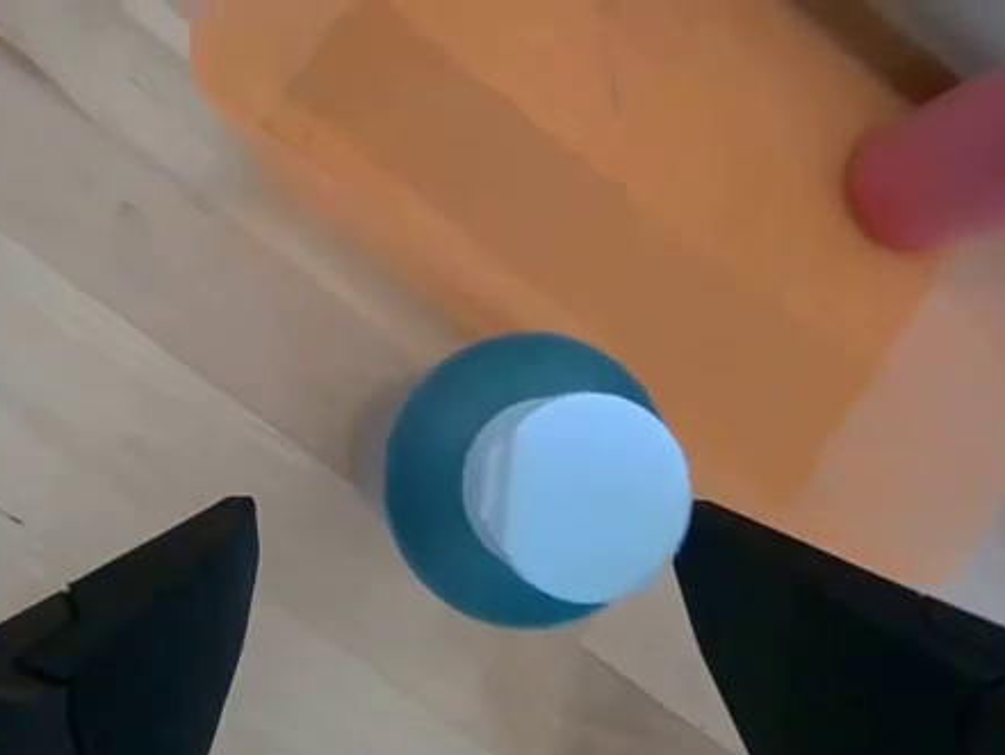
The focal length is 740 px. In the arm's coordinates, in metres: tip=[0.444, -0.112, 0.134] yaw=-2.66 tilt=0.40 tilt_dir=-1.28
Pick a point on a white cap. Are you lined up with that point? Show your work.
White cap: pixel (577, 496)
Where the gripper would land: (475, 531)
Error right in the image ≈ 0.010 m
Error up in the image ≈ 0.006 m
Image right, in the arm's axes = (cos(yaw), sin(yaw)) = (cos(-2.66), sin(-2.66)) = (-0.886, -0.463)
Image up, in the arm's axes = (-sin(yaw), cos(yaw)) = (0.463, -0.886)
Move = error right × image right + error up × image up = 0.010 × (-0.886, -0.463) + 0.006 × (0.463, -0.886) = (-0.006, -0.010) m
Goal = tip + move = (0.444, -0.112) + (-0.006, -0.010) = (0.438, -0.122) m
Length of the move = √((-0.006)² + (-0.010)²) = 0.012 m
Lined up (within 0.02 m)? 0.012 < 0.02, so yes
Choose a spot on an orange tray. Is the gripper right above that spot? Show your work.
Orange tray: pixel (593, 206)
Where the gripper would land: (475, 531)
Error right in the image ≈ 0.069 m
Error up in the image ≈ 0.095 m
Image right, in the arm's axes = (cos(yaw), sin(yaw)) = (cos(-2.66), sin(-2.66)) = (-0.886, -0.463)
Image up, in the arm's axes = (-sin(yaw), cos(yaw)) = (0.463, -0.886)
Move = error right × image right + error up × image up = 0.069 × (-0.886, -0.463) + 0.095 × (0.463, -0.886) = (-0.017, -0.116) m
Goal = tip + move = (0.444, -0.112) + (-0.017, -0.116) = (0.427, -0.228) m
Length of the move = √((-0.017)² + (-0.116)²) = 0.117 m
Lined up (within 0.02 m)? 0.117 ≥ 0.02, so no
